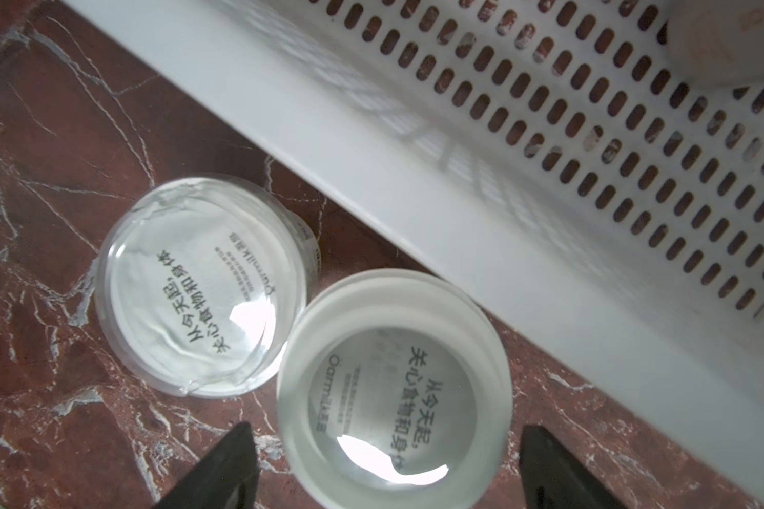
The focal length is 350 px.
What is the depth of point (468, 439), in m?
0.099
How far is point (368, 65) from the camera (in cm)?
15.3
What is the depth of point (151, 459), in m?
0.194
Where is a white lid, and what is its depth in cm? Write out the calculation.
Position in the image: (395, 402)
Edge pixels: (277, 401), (511, 401)
Apparent span = 511 - 277 = 234 px
Actual span: about 6.6 cm
Depth = focal length * actual span / apparent span = 350 * 6.6 / 234 = 9.9 cm
